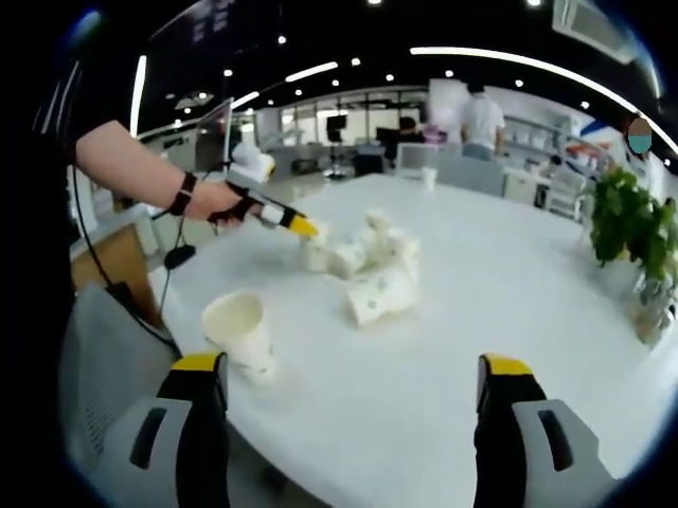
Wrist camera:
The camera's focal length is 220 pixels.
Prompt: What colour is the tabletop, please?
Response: White

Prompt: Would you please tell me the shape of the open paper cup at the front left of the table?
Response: A tapered cylinder with a round rim

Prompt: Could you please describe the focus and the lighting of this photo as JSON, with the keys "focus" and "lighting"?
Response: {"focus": "soft and somewhat blurry", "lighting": "bright indoor lighting from ceiling lights"}

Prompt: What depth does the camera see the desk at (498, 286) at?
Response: Around 34.6 centimetres

